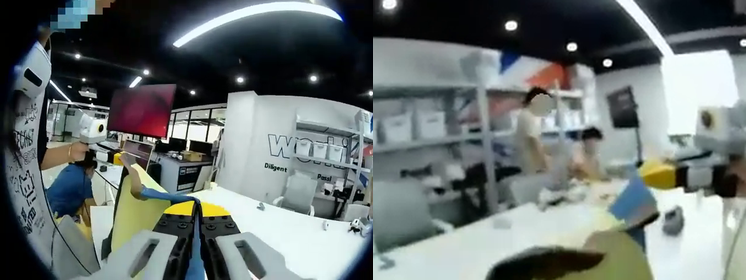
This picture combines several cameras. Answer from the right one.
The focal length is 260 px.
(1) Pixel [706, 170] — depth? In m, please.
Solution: 0.30 m
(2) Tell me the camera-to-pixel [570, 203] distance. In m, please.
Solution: 1.68 m
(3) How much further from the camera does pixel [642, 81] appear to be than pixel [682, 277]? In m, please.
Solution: 4.20 m
